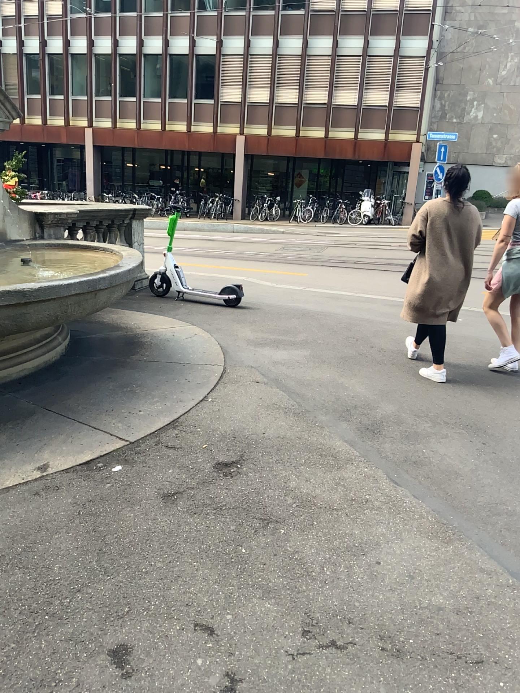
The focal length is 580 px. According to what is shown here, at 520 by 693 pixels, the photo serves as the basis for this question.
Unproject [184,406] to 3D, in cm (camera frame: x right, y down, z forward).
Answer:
(-48, 44, 374)

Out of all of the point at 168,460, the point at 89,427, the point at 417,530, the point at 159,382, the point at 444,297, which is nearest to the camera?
the point at 417,530

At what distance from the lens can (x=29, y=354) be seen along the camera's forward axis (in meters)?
4.15

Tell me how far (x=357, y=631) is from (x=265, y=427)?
1.67 m

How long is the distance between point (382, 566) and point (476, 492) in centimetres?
85

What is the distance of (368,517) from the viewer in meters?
2.65

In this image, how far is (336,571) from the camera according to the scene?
7.41ft

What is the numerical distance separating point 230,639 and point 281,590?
0.31 meters

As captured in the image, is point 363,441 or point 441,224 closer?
point 363,441

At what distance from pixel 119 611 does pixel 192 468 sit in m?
1.06

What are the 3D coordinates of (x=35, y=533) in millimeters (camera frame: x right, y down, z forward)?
(-919, 799, 2371)

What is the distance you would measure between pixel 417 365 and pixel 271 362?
1228 millimetres

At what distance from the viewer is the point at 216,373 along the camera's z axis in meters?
4.38

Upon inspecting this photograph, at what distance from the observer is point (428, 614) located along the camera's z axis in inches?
81.2

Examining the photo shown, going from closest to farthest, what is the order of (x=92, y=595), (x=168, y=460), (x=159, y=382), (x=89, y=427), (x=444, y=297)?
(x=92, y=595) < (x=168, y=460) < (x=89, y=427) < (x=159, y=382) < (x=444, y=297)

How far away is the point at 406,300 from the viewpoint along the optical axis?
4562mm

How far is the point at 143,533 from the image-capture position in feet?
7.96

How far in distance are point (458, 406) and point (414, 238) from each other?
1.34 m

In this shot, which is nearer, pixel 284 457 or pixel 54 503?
pixel 54 503

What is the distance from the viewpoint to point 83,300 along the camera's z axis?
12.5 ft

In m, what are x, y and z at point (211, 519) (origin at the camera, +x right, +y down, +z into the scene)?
(-0.21, 0.80, 2.56)

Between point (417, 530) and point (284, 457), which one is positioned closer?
point (417, 530)

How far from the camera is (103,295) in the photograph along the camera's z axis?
3967 millimetres
